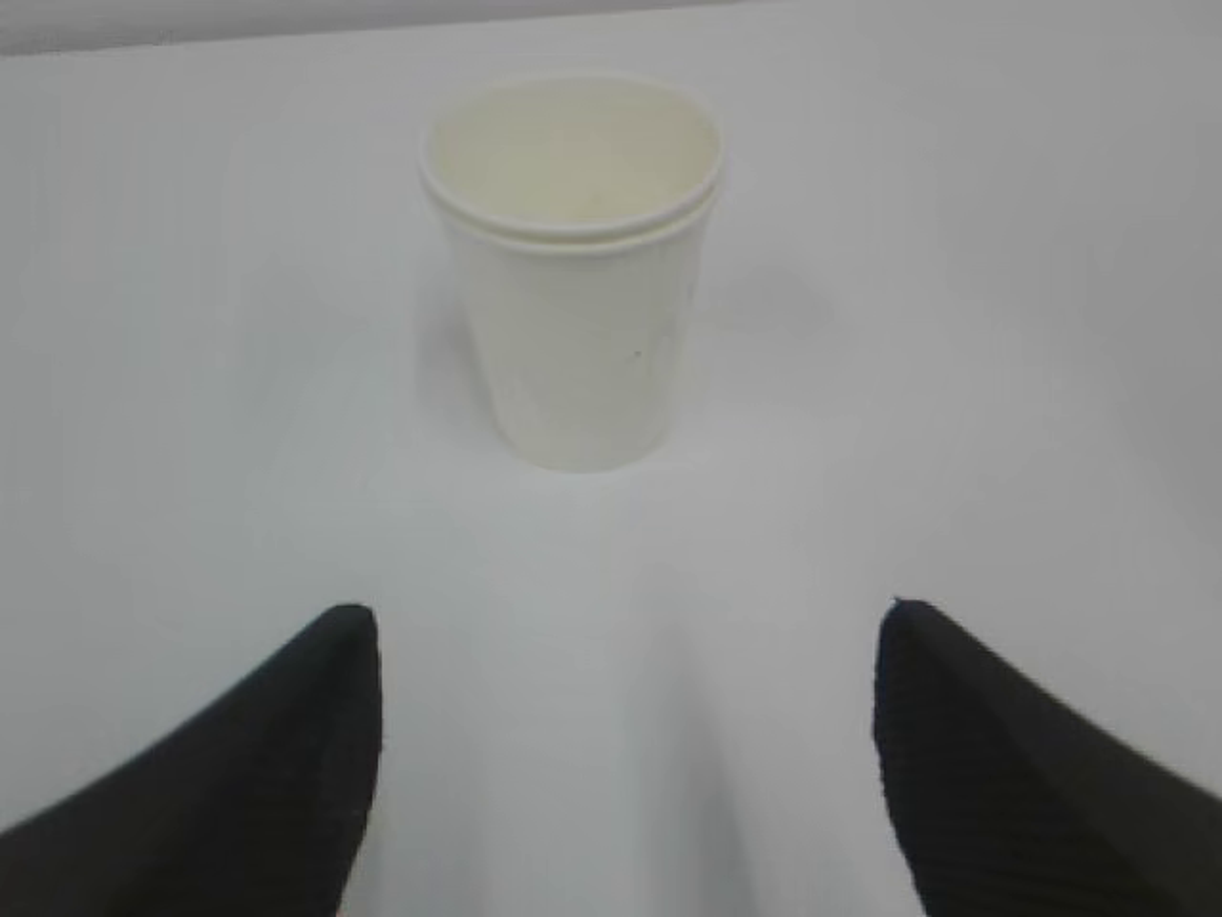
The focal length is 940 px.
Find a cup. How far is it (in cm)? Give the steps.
Location: (569, 186)
Edges: (570, 75), (570, 469)
Apparent size = 469 - 75 = 394 px
Physical size ≈ 10.4 cm
Distance from the camera = focal length * physical size / apparent size = 940 * 10.4 / 394 = 24.8 cm
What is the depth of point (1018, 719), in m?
0.088
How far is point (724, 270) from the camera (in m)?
0.327
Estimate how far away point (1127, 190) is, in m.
0.359
